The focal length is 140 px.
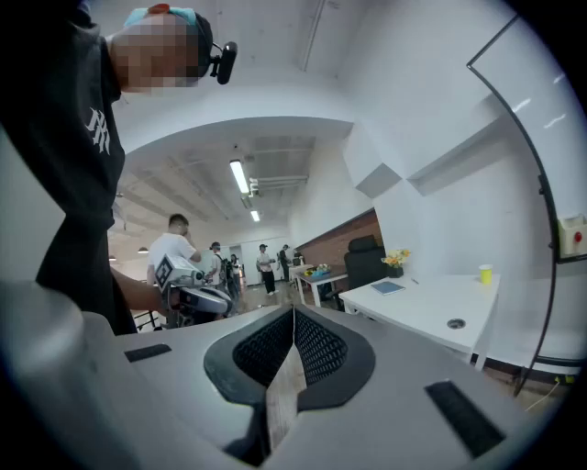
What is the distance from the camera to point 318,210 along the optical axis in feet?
8.798

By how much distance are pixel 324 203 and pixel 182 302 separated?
2406 mm

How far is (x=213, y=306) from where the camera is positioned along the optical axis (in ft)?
0.678

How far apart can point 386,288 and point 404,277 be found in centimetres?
26.5

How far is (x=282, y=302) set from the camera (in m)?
2.998

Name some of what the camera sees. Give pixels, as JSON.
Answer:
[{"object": "desk", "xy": [431, 308]}]

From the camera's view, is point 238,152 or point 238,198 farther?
point 238,198

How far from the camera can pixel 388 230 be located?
1.068m

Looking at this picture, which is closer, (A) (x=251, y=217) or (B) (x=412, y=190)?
(B) (x=412, y=190)

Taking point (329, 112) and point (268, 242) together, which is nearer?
point (329, 112)

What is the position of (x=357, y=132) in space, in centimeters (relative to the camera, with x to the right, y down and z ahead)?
(54.5, -89.7, 98.1)

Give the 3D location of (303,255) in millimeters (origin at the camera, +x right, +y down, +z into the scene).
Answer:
(300, 739, 4945)

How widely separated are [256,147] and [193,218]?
4.002 meters

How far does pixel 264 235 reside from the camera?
523.5cm

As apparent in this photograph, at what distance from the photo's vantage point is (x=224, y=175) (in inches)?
118.57

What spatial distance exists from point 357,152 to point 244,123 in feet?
3.212

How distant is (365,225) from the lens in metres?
1.633

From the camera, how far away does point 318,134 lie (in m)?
1.104
